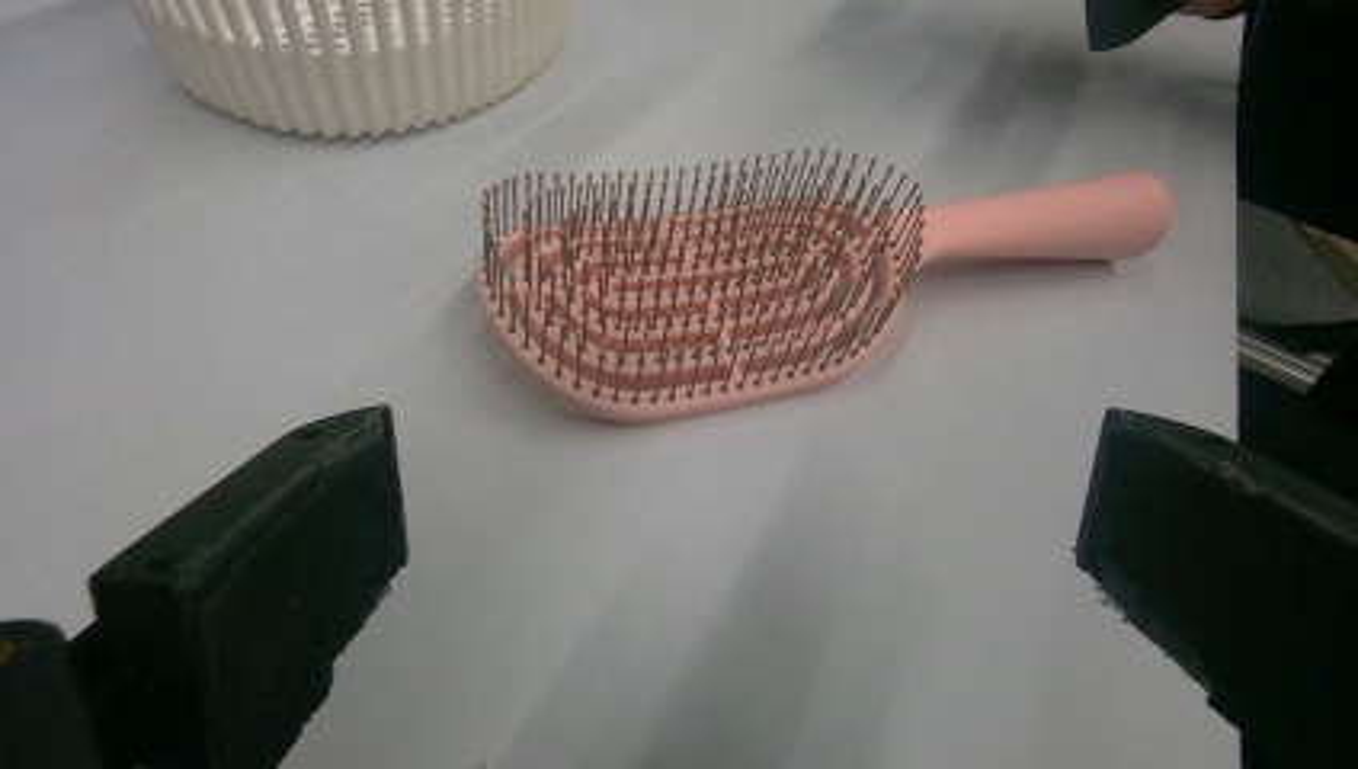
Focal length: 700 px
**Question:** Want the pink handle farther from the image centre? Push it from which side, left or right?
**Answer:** Left

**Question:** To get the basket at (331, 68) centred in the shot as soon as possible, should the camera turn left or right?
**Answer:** Left

